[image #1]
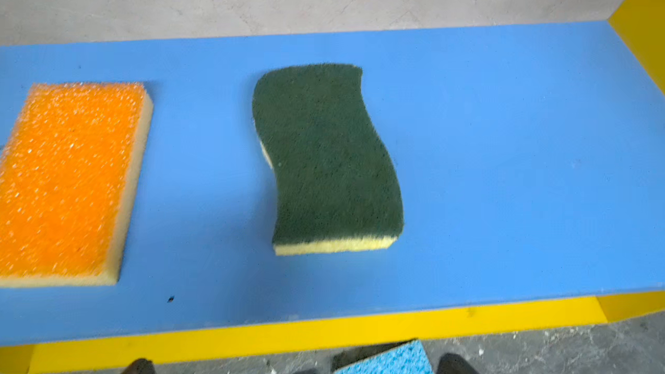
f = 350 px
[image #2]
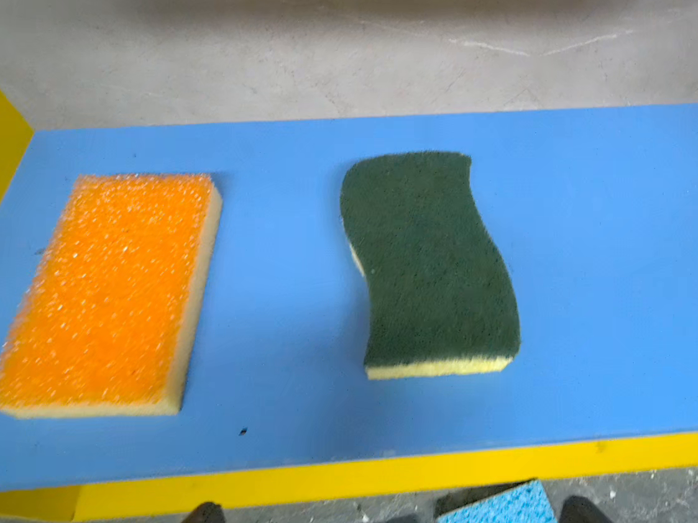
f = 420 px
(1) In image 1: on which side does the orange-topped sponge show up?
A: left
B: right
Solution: A
